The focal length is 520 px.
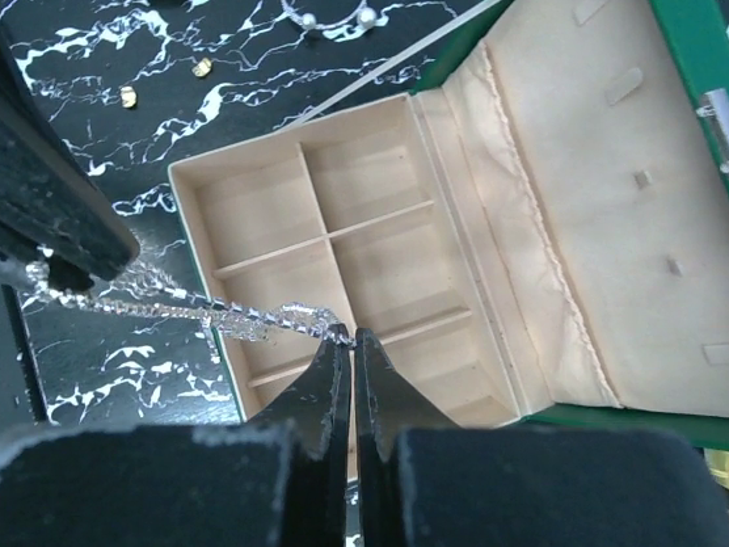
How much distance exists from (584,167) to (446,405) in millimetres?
197

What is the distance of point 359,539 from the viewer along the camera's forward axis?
6.1 centimetres

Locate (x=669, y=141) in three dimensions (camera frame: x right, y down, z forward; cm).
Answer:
(12.3, -5.4, 20.7)

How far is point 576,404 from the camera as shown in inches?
12.06

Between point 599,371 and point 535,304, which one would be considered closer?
point 599,371

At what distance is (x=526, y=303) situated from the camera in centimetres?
32.0

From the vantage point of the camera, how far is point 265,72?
0.40 metres

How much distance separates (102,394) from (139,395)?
0.03m

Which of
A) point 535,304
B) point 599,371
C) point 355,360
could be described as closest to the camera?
point 355,360

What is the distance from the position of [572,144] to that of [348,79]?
205 millimetres

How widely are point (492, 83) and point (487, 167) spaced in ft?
0.17

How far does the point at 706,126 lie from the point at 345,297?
0.23 meters

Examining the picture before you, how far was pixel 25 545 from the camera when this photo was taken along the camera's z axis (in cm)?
2.9

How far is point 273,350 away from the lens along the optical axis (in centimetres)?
37.2

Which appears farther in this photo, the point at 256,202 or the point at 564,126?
the point at 256,202

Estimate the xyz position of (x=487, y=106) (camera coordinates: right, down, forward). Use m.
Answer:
(0.071, -0.097, 0.299)

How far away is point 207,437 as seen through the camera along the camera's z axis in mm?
34

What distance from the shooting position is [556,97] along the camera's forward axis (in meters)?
0.26

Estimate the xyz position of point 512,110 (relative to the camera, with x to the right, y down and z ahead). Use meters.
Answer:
(0.083, -0.092, 0.289)

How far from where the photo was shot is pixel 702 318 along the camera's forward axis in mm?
218

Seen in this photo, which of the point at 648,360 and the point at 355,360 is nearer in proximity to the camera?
the point at 355,360

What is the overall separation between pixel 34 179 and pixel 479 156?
0.29 m

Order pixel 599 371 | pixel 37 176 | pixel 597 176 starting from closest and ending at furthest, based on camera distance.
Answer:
1. pixel 37 176
2. pixel 597 176
3. pixel 599 371
